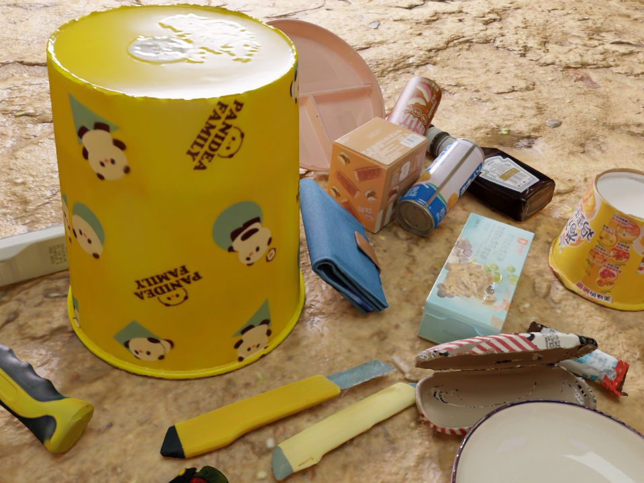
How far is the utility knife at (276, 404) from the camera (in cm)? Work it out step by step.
Edge pixels: (160, 450), (391, 365)
Physical span across the view ≈ 20.5 cm
Span in pixels = √((391 - 160)² + (450 - 365)²) = 246 px
Focal length ≈ 620 px
Depth = focal length × physical span / span in pixels = 620 × 20.5 / 246 = 51.7 cm
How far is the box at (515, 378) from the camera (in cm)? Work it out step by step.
Edge pixels: (418, 381), (597, 347)
Physical span across the view ≈ 15.7 cm
Span in pixels = √((597 - 418)² + (381 - 347)²) = 182 px
Depth = focal length × physical span / span in pixels = 620 × 15.7 / 182 = 53.5 cm
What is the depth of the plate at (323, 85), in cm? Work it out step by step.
Edge pixels: (293, 19), (327, 171)
Physical span across the view ≈ 21.1 cm
Span in pixels = √((327 - 293)² + (171 - 19)²) = 156 px
Depth = focal length × physical span / span in pixels = 620 × 21.1 / 156 = 83.9 cm
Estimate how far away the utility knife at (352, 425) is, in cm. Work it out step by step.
Edge pixels: (272, 468), (415, 387)
Physical span across the view ≈ 13.6 cm
Span in pixels = √((415 - 272)² + (468 - 387)²) = 164 px
Depth = focal length × physical span / span in pixels = 620 × 13.6 / 164 = 51.4 cm
